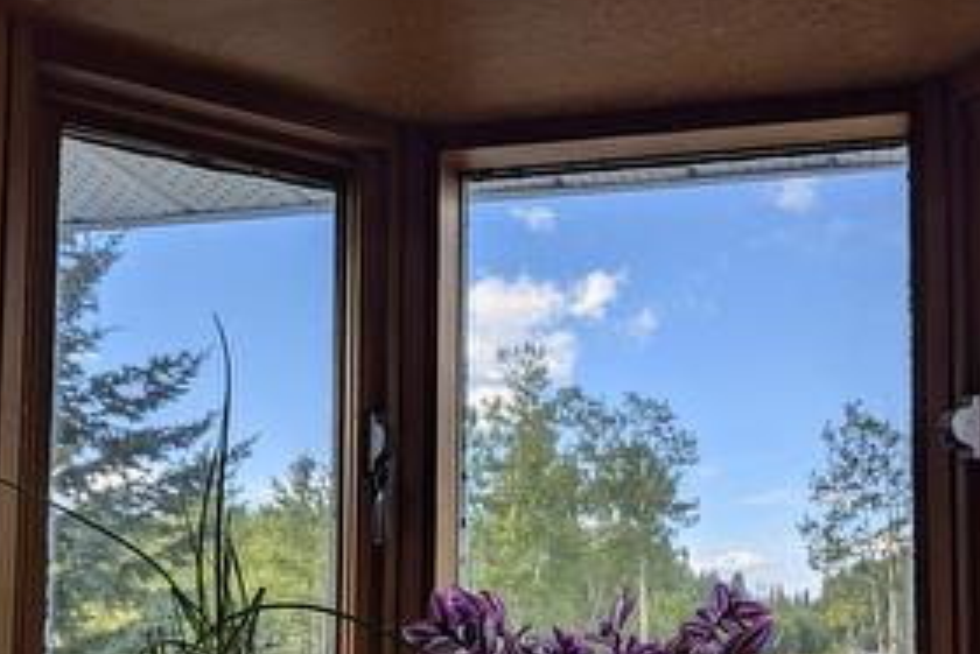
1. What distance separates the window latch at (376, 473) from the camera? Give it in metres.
1.55 metres
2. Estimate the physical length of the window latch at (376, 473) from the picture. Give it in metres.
0.14 metres
